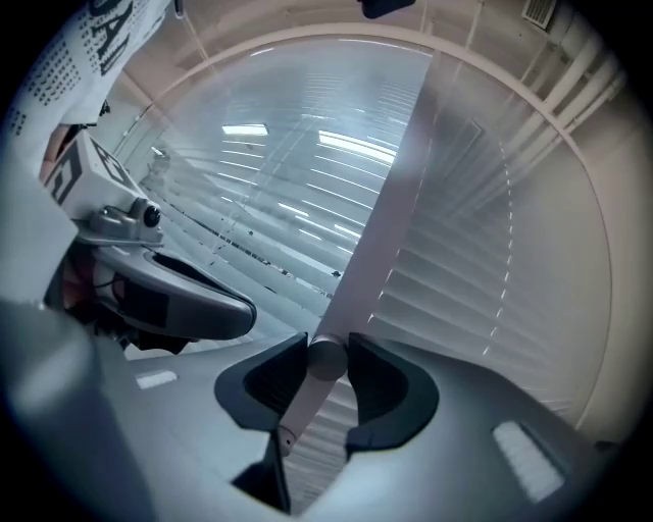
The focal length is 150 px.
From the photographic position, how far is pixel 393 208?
0.124 meters

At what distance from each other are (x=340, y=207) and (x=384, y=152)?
0.342ft

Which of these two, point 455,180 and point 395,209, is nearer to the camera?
point 395,209

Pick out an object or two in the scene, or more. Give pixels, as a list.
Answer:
- thin white tilt wand (306, 394)

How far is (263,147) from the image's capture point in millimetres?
200

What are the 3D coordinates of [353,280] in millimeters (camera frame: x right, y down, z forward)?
(20, 18, 116)

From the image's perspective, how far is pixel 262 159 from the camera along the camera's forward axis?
0.194m

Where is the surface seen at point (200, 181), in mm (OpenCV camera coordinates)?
(-219, -131, 204)

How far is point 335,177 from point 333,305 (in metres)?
0.146

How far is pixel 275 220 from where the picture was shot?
0.561 feet

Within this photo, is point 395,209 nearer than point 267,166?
Yes

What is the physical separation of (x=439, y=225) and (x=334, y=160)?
0.149m

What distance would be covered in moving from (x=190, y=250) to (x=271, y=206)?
141 mm

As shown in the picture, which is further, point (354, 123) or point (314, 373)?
point (354, 123)

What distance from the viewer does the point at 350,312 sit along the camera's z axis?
0.112 metres

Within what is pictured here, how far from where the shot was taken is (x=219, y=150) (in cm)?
21.4

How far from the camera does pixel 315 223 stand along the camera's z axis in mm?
165

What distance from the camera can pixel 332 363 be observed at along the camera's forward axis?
0.308 feet
